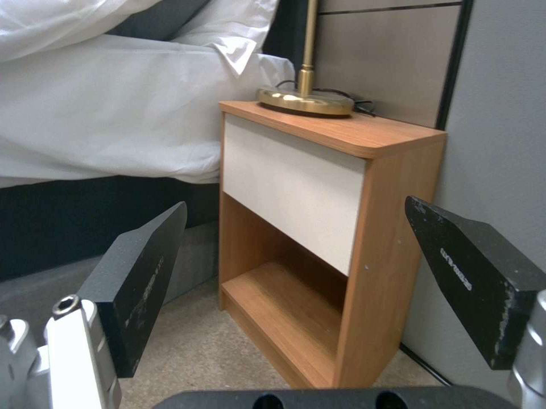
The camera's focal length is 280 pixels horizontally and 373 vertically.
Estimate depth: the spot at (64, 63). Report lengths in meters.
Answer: 0.434
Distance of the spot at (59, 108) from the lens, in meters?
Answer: 0.447
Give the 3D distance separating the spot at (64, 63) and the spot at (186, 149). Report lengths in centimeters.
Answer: 23.7
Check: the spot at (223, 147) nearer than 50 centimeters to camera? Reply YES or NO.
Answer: NO
